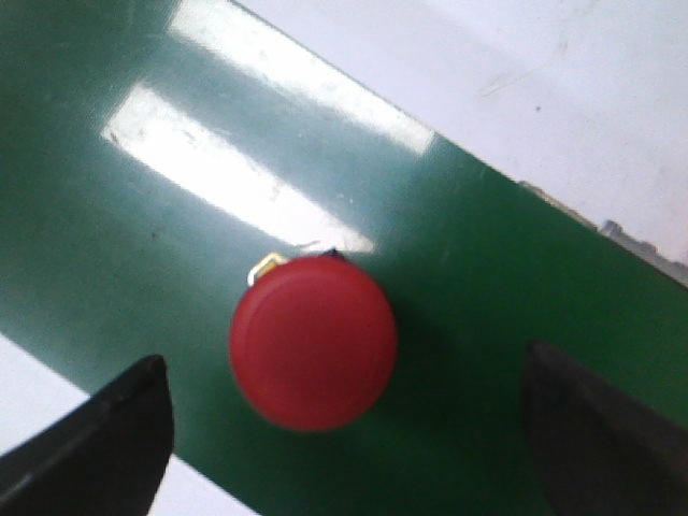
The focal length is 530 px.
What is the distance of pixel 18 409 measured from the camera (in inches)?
10.41

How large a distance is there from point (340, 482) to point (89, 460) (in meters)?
0.12

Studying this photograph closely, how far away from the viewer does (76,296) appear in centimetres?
19.4

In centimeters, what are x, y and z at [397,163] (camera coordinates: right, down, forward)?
(2.1, -3.0, 19.3)

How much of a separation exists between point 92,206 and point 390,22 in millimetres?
168

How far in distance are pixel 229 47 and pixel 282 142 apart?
0.04 metres

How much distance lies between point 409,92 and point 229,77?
10.2cm

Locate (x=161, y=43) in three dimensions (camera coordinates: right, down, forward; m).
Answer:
(-0.067, -0.075, 0.199)

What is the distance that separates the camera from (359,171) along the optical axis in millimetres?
194

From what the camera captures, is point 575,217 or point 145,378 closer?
point 145,378

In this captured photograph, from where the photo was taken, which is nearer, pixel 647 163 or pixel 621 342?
pixel 621 342

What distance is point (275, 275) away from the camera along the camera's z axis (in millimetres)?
120

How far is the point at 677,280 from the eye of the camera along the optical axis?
0.616ft

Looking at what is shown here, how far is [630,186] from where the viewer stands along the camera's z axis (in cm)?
25.8

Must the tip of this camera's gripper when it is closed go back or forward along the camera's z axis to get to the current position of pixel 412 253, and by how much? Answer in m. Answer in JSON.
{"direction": "forward", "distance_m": 0.075}

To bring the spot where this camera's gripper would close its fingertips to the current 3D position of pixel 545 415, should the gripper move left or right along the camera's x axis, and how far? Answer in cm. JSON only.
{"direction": "right", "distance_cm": 3.7}

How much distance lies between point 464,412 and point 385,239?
0.07 metres

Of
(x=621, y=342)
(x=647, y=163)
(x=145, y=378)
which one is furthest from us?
(x=647, y=163)

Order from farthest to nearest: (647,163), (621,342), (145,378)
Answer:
(647,163) > (621,342) > (145,378)

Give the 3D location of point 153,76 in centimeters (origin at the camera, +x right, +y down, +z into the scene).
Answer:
(-7.0, -6.3, 19.8)

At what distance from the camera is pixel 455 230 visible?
191mm

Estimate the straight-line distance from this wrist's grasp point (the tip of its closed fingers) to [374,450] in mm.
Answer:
82

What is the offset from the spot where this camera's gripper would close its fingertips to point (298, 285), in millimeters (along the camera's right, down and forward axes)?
(-12, -23, 1)

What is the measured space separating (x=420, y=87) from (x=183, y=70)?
119 millimetres

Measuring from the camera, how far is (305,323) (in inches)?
4.60

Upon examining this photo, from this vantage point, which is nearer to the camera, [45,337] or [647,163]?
[45,337]

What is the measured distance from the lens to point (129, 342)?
192 millimetres
